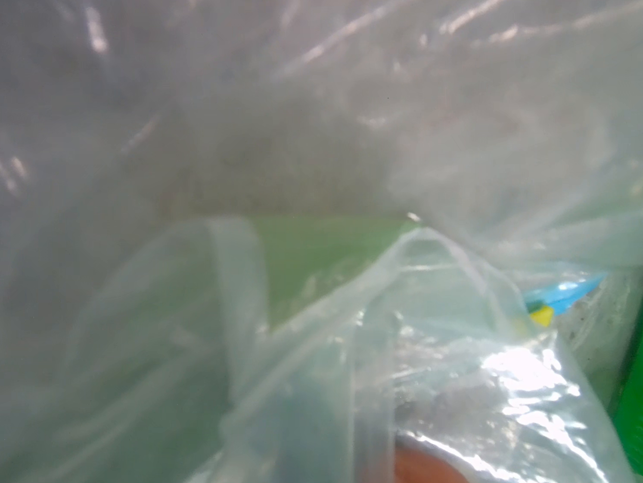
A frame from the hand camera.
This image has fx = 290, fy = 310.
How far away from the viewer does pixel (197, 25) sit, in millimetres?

60 mm

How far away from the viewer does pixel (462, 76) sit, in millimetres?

86 mm

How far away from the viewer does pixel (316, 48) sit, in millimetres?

69 mm

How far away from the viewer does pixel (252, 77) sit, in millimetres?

66 mm

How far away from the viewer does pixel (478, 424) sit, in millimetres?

115 mm

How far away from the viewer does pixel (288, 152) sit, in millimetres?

74 mm

